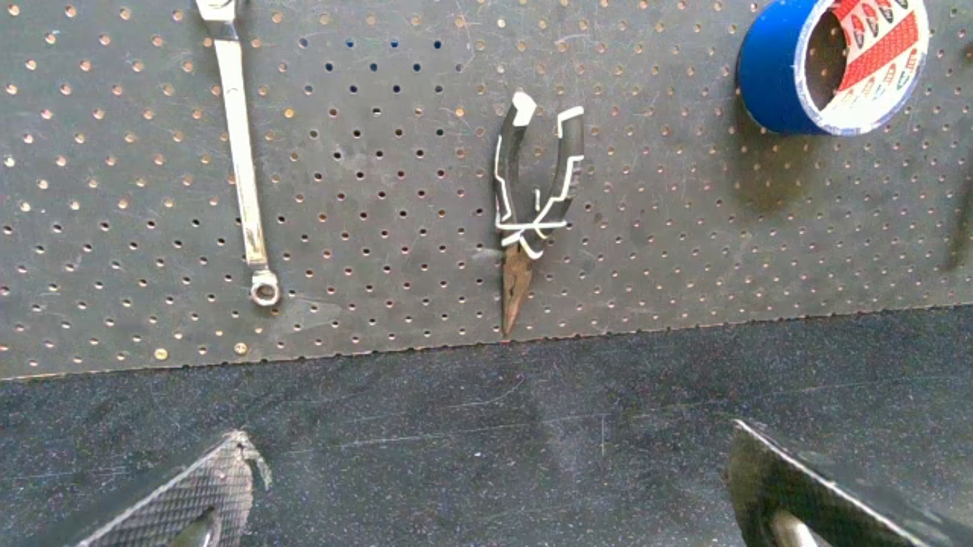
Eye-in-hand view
<question>I need the offset from my fingertips to the tape roll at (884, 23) along my own left/right, up/down and forward/back axes. [metres]</question>
<answer>Right: 0.230 metres / up: 0.078 metres / forward: 0.280 metres.</answer>
<question>What is the depth value of the wrench, in metres?</question>
<answer>0.323 metres.</answer>
<question>Looking at the image, does the pegboard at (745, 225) sit to the right of the end effector? Yes or no?</question>
<answer>Yes.</answer>
